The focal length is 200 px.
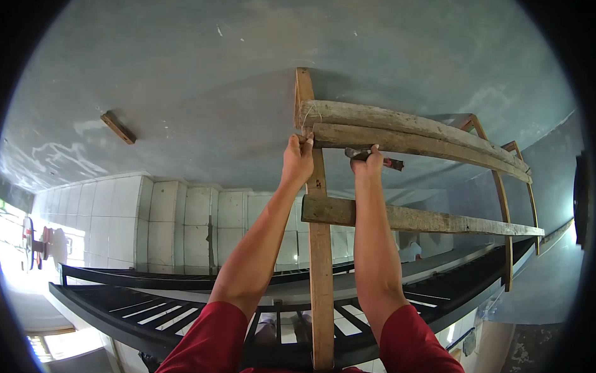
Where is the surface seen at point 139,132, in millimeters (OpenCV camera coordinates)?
(-905, -332, 813)

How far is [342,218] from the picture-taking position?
0.415 meters

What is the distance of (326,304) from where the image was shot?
0.374 m

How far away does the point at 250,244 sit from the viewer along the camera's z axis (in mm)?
322

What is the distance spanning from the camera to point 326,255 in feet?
1.369

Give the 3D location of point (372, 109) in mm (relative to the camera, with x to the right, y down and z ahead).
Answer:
(223, -234, 527)

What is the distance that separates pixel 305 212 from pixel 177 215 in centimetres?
158.9

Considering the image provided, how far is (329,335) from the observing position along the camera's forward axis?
0.345 m

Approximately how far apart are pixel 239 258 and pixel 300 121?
37.6 cm

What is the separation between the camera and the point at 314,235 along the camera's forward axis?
17.24 inches

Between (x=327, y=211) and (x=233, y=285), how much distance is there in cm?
24.6

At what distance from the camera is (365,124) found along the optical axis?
0.514 m

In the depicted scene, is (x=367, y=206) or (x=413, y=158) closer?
(x=367, y=206)

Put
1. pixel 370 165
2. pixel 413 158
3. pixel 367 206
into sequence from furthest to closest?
pixel 413 158
pixel 370 165
pixel 367 206

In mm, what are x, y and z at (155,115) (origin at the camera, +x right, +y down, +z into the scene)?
(-727, -381, 760)

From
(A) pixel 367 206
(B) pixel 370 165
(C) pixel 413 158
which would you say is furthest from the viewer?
(C) pixel 413 158

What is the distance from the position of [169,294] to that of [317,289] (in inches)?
37.19

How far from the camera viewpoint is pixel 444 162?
1.514 metres

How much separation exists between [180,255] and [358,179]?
67.91 inches

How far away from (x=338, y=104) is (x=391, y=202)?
104.90 inches

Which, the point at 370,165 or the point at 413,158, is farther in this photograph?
the point at 413,158

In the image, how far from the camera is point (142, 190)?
1330 millimetres
